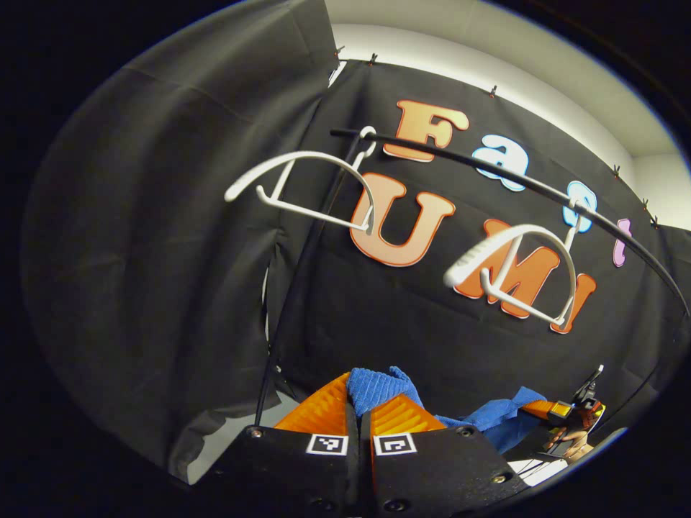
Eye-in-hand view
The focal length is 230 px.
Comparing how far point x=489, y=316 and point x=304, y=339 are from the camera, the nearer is point x=489, y=316.
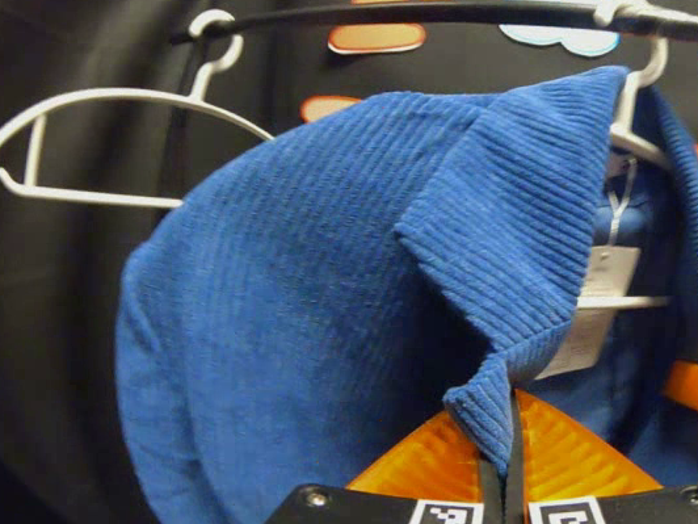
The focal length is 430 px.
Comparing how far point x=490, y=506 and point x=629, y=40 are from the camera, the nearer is point x=490, y=506.
